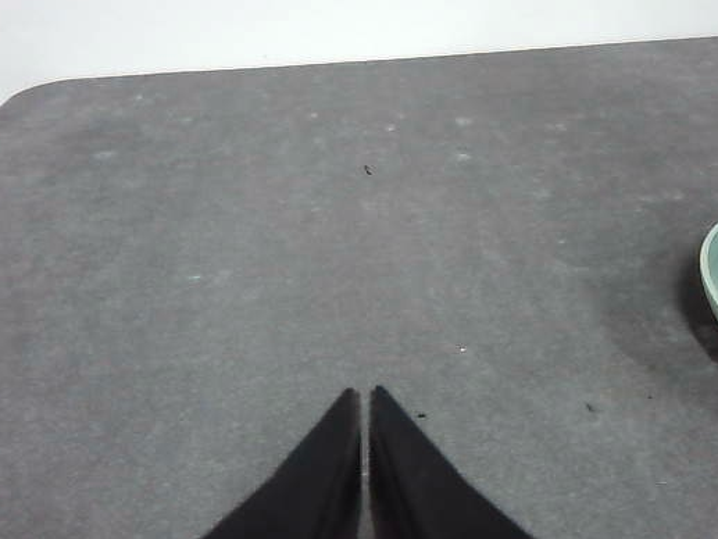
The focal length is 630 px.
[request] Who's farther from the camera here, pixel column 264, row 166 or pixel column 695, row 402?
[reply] pixel column 264, row 166
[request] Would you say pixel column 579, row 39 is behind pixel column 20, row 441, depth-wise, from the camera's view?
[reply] Yes.
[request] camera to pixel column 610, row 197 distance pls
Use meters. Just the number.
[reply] 0.424
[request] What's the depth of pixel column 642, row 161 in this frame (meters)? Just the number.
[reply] 0.466
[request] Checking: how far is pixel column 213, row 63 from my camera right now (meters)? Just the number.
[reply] 0.669
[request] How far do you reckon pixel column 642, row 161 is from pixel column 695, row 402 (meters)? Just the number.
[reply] 0.244
